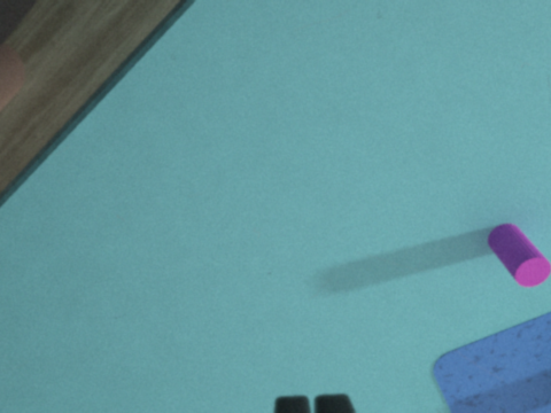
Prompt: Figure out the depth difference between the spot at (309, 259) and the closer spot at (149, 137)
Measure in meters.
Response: Roughly 0.036 metres farther from the camera.

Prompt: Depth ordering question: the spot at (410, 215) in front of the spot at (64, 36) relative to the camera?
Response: yep

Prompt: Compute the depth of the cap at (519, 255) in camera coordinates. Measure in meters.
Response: Depth: 0.242 metres.

